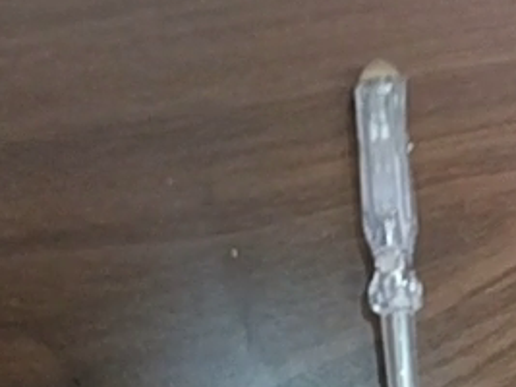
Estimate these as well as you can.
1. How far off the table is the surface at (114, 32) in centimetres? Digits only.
0.0
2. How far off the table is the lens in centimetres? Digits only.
14.8
